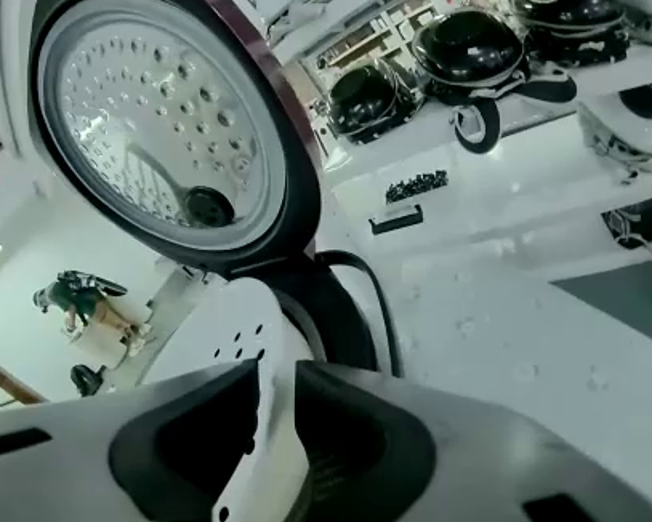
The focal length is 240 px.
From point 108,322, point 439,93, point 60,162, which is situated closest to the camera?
point 60,162

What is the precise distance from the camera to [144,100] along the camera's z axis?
11.4cm

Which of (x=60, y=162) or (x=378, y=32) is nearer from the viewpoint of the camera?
(x=60, y=162)

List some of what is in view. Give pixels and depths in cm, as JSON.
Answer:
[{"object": "open lid", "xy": [165, 133], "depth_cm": 13.2}]

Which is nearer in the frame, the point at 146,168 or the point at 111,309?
the point at 146,168

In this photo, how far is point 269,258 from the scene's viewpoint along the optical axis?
8.45 inches

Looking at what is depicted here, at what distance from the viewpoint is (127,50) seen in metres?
0.079

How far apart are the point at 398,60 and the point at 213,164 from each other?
5996mm

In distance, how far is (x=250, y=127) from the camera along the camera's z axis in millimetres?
123

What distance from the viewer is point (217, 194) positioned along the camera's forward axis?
0.183 meters

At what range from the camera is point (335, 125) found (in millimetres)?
855

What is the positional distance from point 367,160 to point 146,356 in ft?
10.835

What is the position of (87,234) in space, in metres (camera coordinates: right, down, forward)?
(-3.669, -0.374, 2.629)

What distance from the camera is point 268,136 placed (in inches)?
4.92

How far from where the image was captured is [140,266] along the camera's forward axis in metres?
3.368

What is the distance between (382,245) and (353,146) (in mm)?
427

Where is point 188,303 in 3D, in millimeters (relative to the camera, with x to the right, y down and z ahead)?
(-1971, 648, 3122)

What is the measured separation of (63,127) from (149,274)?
441.0 cm
